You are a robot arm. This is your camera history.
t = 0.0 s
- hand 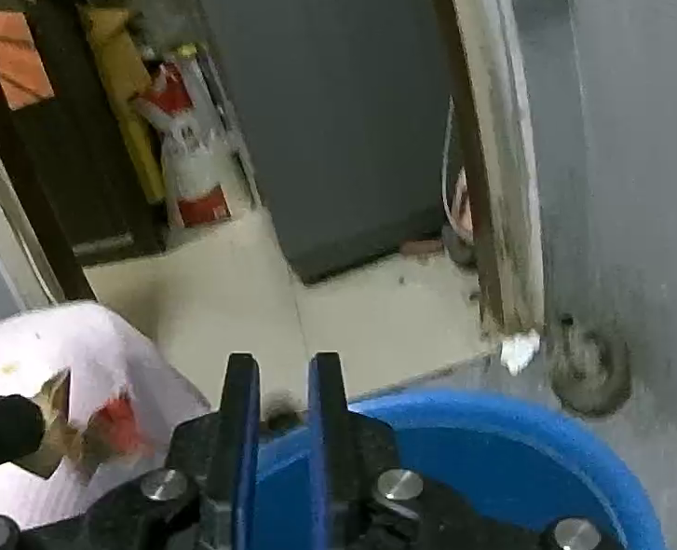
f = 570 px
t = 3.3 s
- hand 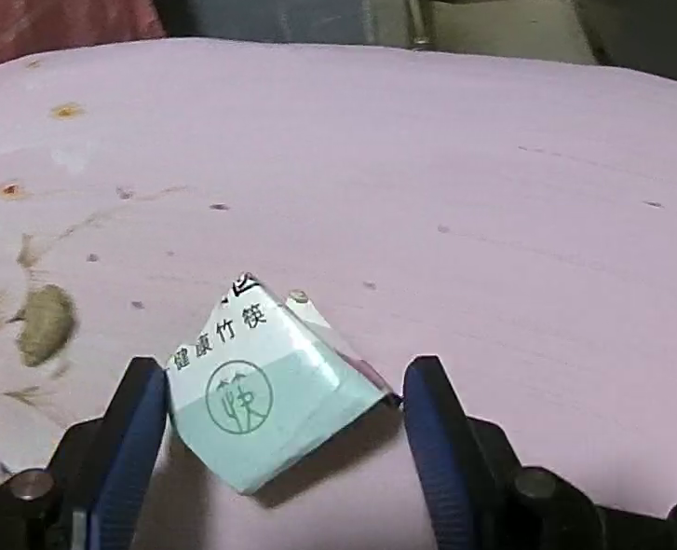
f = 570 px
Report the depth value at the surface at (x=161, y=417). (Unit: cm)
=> about 11.1 centimetres
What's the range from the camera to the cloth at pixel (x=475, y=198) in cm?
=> about 17.3 centimetres
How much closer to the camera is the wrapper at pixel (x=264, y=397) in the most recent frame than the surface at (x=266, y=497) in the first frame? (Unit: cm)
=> 23.3 centimetres
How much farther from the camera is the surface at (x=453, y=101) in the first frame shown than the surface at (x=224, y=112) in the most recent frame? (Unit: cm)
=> 62.9 centimetres
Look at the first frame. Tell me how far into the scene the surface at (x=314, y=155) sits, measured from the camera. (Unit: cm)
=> about 110.9 centimetres
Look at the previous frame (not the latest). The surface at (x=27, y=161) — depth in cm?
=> about 76.3 centimetres
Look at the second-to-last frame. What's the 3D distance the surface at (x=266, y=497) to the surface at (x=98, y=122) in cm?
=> about 133.4 centimetres
